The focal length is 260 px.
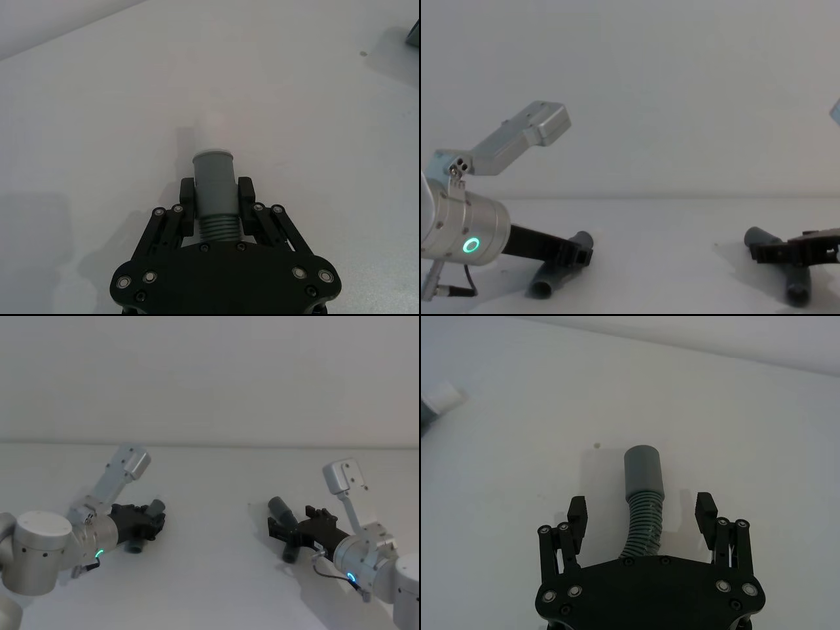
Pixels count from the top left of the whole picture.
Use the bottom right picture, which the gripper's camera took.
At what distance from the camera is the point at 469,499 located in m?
0.207

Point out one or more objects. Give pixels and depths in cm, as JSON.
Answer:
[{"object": "socket hose", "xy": [643, 473], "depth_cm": 17.7}]

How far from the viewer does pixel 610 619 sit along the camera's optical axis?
0.313 ft

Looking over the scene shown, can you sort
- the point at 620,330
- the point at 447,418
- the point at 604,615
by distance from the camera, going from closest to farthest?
the point at 604,615
the point at 447,418
the point at 620,330

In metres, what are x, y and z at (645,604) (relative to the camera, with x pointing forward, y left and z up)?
(0.100, -0.005, -0.052)

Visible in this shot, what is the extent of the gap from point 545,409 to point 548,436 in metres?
0.035

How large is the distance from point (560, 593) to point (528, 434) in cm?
18.0

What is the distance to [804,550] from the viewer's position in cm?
18.4

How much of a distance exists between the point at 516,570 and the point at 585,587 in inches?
3.59

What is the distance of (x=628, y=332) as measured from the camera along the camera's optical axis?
36.4cm

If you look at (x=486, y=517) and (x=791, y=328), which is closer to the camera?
(x=486, y=517)

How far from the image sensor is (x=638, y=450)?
0.626 ft

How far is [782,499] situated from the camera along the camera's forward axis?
0.674 ft

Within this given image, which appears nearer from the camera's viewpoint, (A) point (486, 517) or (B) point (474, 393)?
(A) point (486, 517)

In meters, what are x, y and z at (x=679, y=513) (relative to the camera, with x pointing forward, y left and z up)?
(0.199, -0.037, -0.031)

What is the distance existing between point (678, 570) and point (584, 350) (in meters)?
0.291

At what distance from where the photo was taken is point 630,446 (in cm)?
24.1

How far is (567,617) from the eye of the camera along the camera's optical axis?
9.6cm
